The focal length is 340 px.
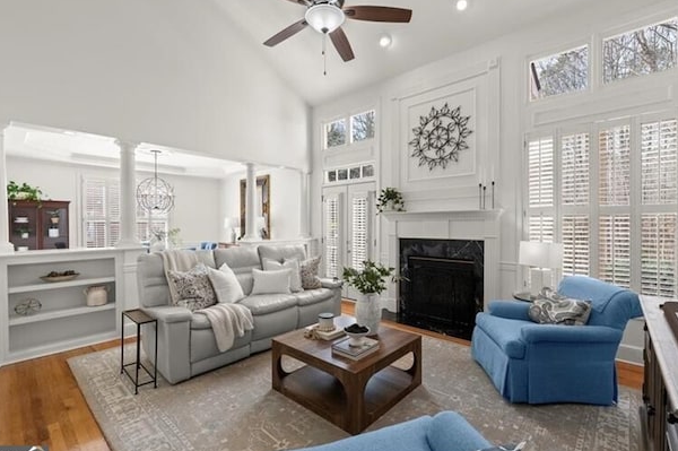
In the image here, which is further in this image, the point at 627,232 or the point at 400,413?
the point at 627,232

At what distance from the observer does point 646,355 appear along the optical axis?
225 centimetres

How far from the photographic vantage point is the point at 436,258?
15.7 feet

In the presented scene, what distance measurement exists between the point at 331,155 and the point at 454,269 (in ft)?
10.3

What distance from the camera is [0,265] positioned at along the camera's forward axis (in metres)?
3.44

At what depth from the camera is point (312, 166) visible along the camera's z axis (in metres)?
6.72

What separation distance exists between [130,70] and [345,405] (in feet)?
14.9

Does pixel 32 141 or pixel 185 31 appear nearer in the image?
pixel 185 31

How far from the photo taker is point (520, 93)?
4119 mm

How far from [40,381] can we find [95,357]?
53 centimetres

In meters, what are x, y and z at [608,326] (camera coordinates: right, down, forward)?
(1.99, 0.74, 2.51)

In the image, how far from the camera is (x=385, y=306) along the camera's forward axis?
17.7 feet

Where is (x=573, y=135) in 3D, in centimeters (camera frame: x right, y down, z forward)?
(256, -98, 373)

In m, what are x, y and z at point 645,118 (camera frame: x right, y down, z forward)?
(2.97, -1.04, 3.31)

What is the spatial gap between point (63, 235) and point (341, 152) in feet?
16.9

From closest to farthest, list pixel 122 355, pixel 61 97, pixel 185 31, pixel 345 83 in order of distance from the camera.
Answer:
pixel 122 355, pixel 61 97, pixel 185 31, pixel 345 83

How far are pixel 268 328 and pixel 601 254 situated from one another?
3596mm

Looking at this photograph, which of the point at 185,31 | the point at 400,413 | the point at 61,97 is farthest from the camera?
the point at 185,31

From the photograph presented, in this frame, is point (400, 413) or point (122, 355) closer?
point (400, 413)

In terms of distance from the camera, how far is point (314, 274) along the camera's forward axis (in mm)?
4597

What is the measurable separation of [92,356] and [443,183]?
469 centimetres

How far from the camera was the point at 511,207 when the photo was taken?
4.18 metres

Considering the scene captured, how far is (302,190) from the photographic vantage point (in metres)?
6.77
